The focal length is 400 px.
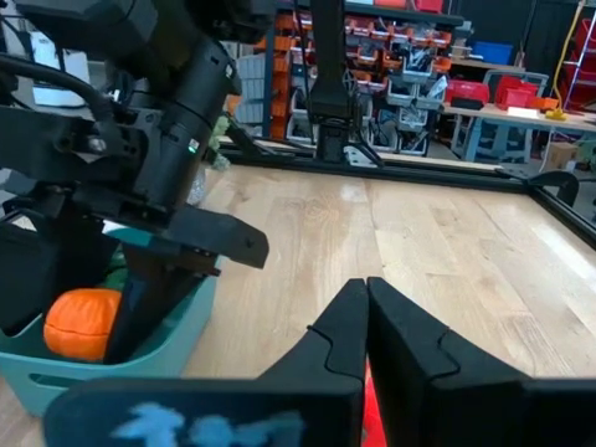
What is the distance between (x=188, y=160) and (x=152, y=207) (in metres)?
0.04

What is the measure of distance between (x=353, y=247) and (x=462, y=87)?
2001mm

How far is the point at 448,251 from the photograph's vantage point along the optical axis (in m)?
0.47

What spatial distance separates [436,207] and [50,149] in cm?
51.0

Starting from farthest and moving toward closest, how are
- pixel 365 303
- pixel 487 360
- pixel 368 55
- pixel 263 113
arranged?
1. pixel 263 113
2. pixel 368 55
3. pixel 365 303
4. pixel 487 360

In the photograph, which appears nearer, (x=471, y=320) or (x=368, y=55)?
(x=471, y=320)

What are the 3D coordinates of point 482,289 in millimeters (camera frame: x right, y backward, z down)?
(190, -402, 68)

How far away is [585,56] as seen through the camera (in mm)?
3231

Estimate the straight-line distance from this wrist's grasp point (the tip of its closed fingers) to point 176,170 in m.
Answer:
0.17

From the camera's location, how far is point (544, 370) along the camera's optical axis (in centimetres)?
30.4

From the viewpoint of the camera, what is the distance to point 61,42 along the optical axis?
0.688 ft

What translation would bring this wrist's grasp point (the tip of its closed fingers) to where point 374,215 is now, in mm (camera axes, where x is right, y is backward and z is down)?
(88, -443, -30)

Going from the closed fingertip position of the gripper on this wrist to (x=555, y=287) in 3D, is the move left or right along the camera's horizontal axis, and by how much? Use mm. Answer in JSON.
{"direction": "right", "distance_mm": 261}

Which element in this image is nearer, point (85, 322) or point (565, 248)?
point (85, 322)

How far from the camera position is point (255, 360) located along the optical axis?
30.0cm

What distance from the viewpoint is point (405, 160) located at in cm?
75.1

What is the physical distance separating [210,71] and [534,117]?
2.21m

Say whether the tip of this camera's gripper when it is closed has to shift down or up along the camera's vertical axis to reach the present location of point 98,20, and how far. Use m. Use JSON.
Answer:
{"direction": "up", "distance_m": 0.115}

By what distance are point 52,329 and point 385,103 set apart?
6.724 feet

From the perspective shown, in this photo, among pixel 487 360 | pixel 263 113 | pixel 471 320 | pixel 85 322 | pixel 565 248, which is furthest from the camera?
pixel 263 113

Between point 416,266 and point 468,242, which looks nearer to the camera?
point 416,266

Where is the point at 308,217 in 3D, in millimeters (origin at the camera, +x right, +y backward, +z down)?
(15, -528, -7)

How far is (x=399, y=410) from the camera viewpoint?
0.07 m

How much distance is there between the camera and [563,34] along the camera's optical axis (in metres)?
3.25

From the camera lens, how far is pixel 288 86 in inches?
92.11

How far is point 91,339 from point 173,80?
0.16 metres

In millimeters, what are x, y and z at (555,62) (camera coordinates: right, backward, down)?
(2230, -3320, -1391)
